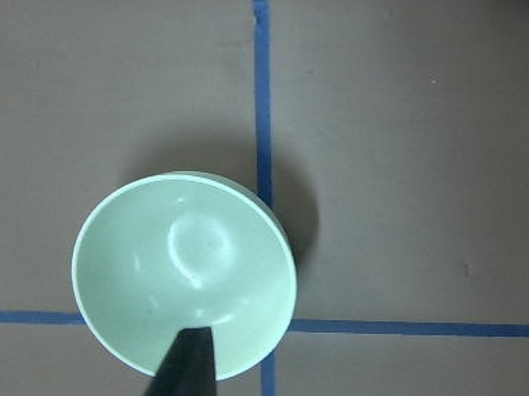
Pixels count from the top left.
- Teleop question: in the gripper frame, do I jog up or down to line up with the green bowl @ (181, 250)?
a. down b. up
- a
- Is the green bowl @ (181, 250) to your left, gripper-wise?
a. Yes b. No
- a
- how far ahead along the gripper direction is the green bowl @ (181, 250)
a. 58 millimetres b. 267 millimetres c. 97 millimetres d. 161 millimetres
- b
